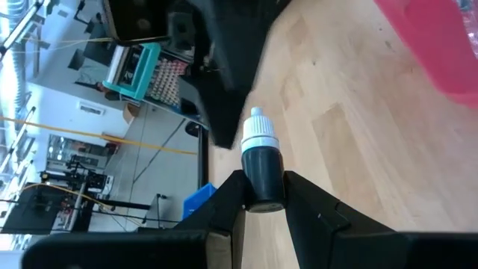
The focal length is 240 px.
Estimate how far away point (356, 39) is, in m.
0.324
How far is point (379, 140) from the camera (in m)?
0.262
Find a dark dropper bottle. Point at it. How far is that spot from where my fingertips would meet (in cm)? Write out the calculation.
Where the fingertips would meet: at (263, 179), depth: about 11.0 cm
Dark dropper bottle: at (261, 161), depth: about 10.0 cm
Forward = object depth - fingertip depth = 10.0 - 11.0 = -1.0 cm
Right of the fingertips: about -0.2 cm
Down from the fingertips: about -0.9 cm
Total distance = sqrt(forward^2 + right^2 + down^2) = sqrt((-1.0)^2 + (-0.2)^2 + (-0.9)^2) = 1.4 cm
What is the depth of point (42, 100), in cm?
482.6
